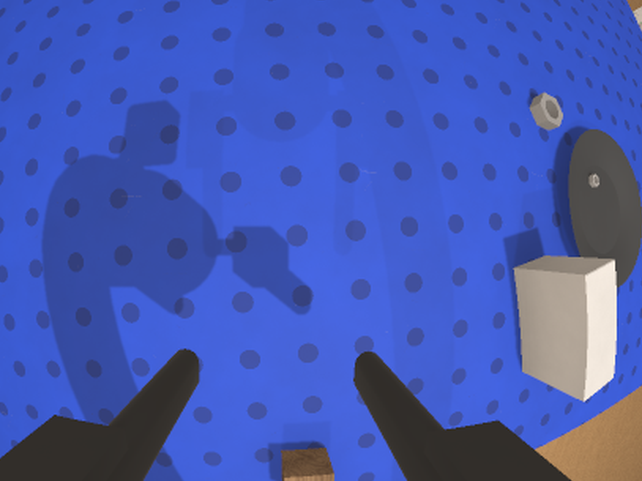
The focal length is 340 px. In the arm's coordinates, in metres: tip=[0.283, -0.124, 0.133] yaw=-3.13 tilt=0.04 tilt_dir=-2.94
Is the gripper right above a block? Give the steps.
Block: pixel (306, 480)
Spot straight below the gripper: (272, 331)
Error right in the image ≈ 0.025 m
Error up in the image ≈ -0.106 m
Image right, in the arm's axes = (cos(yaw), sin(yaw)) = (cos(-3.13), sin(-3.13)) = (-1.000, -0.012)
Image up, in the arm's axes = (-sin(yaw), cos(yaw)) = (0.012, -1.000)
Move = error right · image right + error up · image up = 0.025 · (-1.000, -0.012) + (-0.106) · (0.012, -1.000) = (-0.026, 0.106) m
Goal = tip + move = (0.283, -0.124) + (-0.026, 0.106) = (0.257, -0.018) m
Length of the move = √((-0.026)² + 0.106²) = 0.109 m
Lined up (within 0.02 m)? 0.109 ≥ 0.02, so no
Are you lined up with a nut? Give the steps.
Nut: pixel (541, 115)
Spot straight below the gripper: (272, 331)
Error right in the image ≈ 0.254 m
Error up in the image ≈ 0.200 m
Image right, in the arm's axes = (cos(yaw), sin(yaw)) = (cos(-3.13), sin(-3.13)) = (-1.000, -0.012)
Image up, in the arm's axes = (-sin(yaw), cos(yaw)) = (0.012, -1.000)
Move = error right · image right + error up · image up = 0.254 · (-1.000, -0.012) + 0.200 · (0.012, -1.000) = (-0.252, -0.203) m
Goal = tip + move = (0.283, -0.124) + (-0.252, -0.203) = (0.031, -0.327) m
Length of the move = √((-0.252)² + (-0.203)²) = 0.324 m
Lined up (within 0.02 m)? 0.324 ≥ 0.02, so no
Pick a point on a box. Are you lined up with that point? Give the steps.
Box: pixel (568, 322)
Spot straight below the gripper: (272, 331)
Error right in the image ≈ 0.224 m
Error up in the image ≈ 0.012 m
Image right, in the arm's axes = (cos(yaw), sin(yaw)) = (cos(-3.13), sin(-3.13)) = (-1.000, -0.012)
Image up, in the arm's axes = (-sin(yaw), cos(yaw)) = (0.012, -1.000)
Move = error right · image right + error up · image up = 0.224 · (-1.000, -0.012) + 0.012 · (0.012, -1.000) = (-0.224, -0.015) m
Goal = tip + move = (0.283, -0.124) + (-0.224, -0.015) = (0.059, -0.139) m
Length of the move = √((-0.224)² + (-0.015)²) = 0.225 m
Lined up (within 0.02 m)? 0.225 ≥ 0.02, so no
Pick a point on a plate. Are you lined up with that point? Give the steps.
Plate: pixel (604, 202)
Spot straight below the gripper: (272, 331)
Error right in the image ≈ 0.374 m
Error up in the image ≈ 0.130 m
Image right, in the arm's axes = (cos(yaw), sin(yaw)) = (cos(-3.13), sin(-3.13)) = (-1.000, -0.012)
Image up, in the arm's axes = (-sin(yaw), cos(yaw)) = (0.012, -1.000)
Move = error right · image right + error up · image up = 0.374 · (-1.000, -0.012) + 0.130 · (0.012, -1.000) = (-0.372, -0.134) m
Goal = tip + move = (0.283, -0.124) + (-0.372, -0.134) = (-0.089, -0.258) m
Length of the move = √((-0.372)² + (-0.134)²) = 0.395 m
Lined up (within 0.02 m)? 0.395 ≥ 0.02, so no
